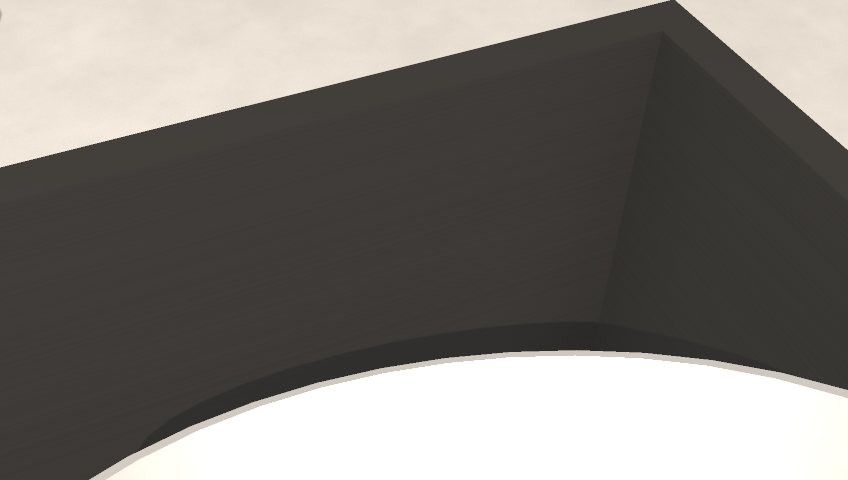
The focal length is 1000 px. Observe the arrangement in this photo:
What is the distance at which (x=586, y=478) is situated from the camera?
0.667 feet

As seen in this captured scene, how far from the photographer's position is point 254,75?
0.511 m

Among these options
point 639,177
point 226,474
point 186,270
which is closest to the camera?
point 226,474

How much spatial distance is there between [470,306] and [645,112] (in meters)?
0.072

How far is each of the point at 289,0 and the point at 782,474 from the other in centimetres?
44.1

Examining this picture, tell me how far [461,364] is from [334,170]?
0.173 ft

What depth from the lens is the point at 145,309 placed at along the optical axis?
23.0cm

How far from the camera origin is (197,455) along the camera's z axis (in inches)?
7.46

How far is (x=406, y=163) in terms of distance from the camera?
23.4 cm

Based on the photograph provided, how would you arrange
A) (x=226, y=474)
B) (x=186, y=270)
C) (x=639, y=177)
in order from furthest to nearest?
(x=639, y=177), (x=186, y=270), (x=226, y=474)

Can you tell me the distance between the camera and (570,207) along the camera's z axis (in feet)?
0.893

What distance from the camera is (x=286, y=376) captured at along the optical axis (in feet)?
0.882

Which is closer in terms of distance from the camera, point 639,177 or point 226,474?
point 226,474

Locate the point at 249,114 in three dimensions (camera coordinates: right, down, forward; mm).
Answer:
(-37, -27, 216)

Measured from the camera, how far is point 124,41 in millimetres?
530

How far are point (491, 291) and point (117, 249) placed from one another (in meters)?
0.109

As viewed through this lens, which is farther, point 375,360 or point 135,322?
point 375,360

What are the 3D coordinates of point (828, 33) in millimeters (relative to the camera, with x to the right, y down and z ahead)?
(221, -113, 548)

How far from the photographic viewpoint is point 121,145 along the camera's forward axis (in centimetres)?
20.7

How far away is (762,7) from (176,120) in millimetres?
329

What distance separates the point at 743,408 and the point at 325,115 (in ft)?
0.341

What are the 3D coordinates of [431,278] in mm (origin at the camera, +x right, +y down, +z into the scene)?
(2, 10, 267)
